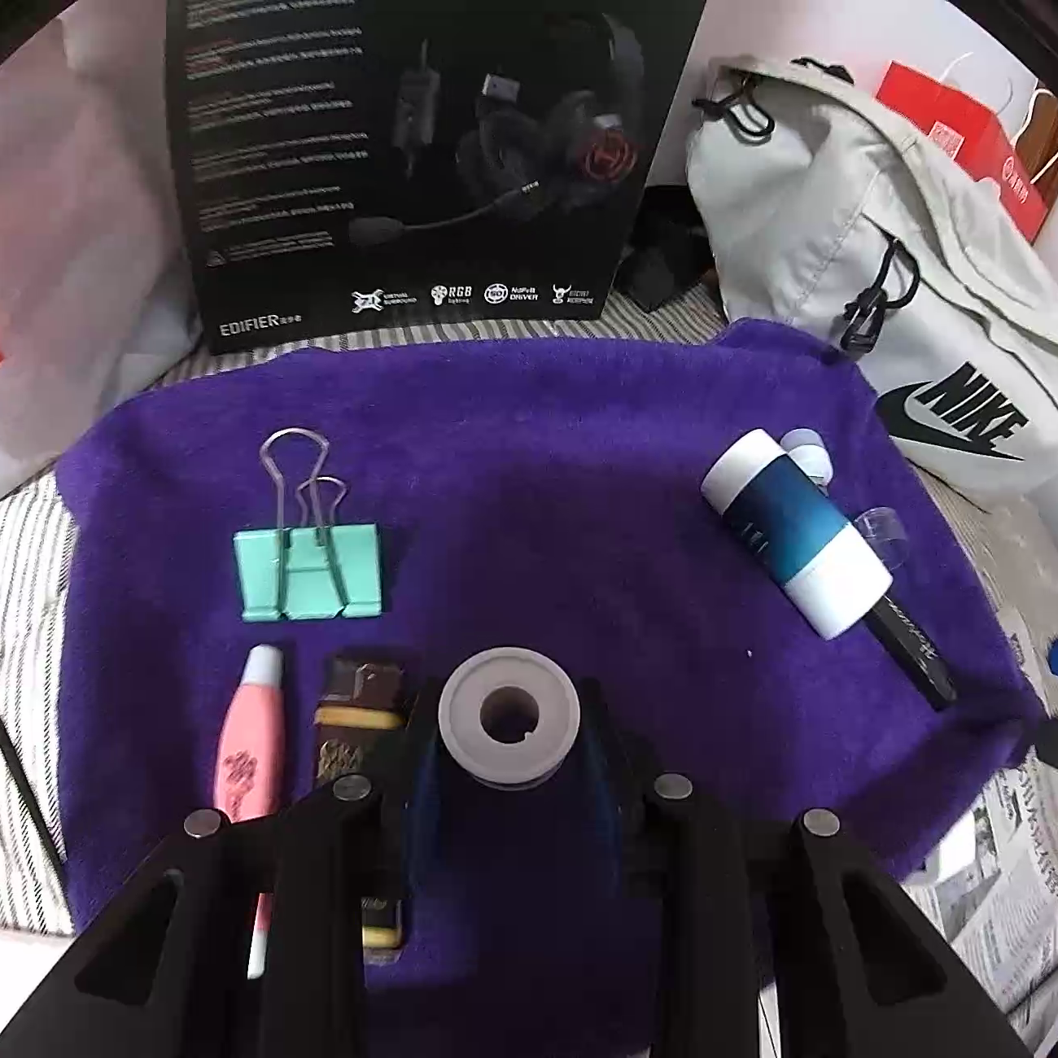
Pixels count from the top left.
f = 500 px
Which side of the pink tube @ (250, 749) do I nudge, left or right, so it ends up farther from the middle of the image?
right
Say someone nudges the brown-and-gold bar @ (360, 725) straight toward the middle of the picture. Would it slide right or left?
right
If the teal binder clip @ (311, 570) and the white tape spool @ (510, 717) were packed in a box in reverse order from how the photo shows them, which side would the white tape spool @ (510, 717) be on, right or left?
left
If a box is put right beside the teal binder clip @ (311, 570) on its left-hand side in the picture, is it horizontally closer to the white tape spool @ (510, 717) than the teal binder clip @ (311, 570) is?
no
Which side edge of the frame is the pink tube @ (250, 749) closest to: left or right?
left
